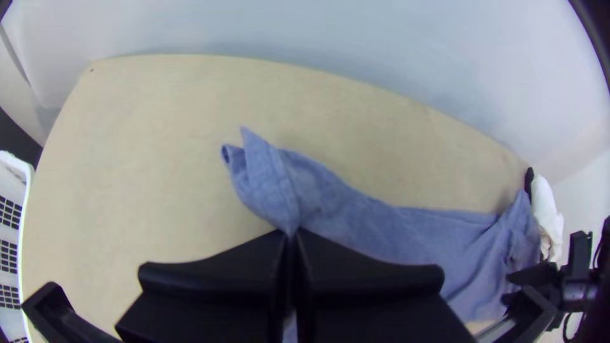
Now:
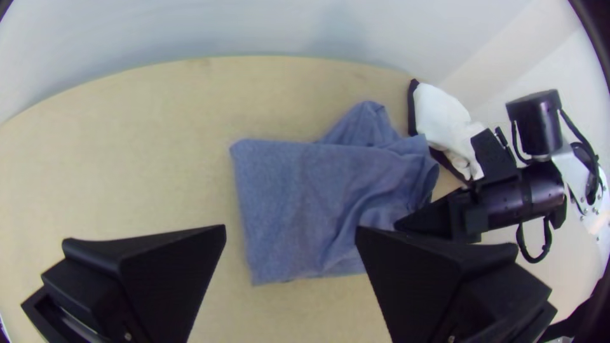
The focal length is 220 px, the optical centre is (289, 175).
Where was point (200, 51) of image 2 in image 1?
[410, 92]
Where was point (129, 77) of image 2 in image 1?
[355, 89]
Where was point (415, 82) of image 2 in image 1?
[531, 171]
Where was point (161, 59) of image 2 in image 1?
[375, 83]
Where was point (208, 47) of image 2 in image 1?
[417, 92]
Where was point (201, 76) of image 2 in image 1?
[425, 124]
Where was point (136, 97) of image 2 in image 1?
[371, 118]
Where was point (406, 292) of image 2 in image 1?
on the gripper
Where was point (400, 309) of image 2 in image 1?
on the gripper
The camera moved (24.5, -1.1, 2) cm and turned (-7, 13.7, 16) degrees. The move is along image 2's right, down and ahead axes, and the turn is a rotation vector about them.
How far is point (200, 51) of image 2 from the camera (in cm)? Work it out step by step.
Same point in image 1: (410, 92)
Lens distortion: too large to triangulate
Depth by eye ≈ 32.6 cm
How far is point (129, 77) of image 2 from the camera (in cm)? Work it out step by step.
Same point in image 1: (355, 89)
Lens distortion: too large to triangulate
Depth by eye ≈ 26.0 cm
